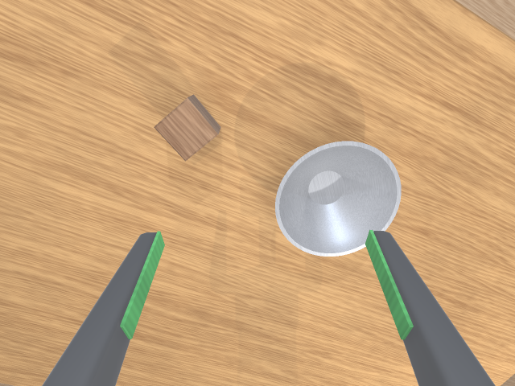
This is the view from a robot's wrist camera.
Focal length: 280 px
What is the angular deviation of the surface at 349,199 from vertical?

Approximately 50°

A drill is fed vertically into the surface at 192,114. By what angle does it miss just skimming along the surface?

Approximately 88°

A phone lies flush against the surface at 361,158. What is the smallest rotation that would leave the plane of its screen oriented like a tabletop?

Approximately 48°

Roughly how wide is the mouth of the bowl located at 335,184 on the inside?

Approximately 117 millimetres

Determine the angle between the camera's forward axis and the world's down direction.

Approximately 24°

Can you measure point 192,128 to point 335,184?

Approximately 166 millimetres

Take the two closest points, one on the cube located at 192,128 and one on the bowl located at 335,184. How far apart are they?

Approximately 71 millimetres

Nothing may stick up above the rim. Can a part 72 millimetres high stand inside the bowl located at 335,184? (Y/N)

N

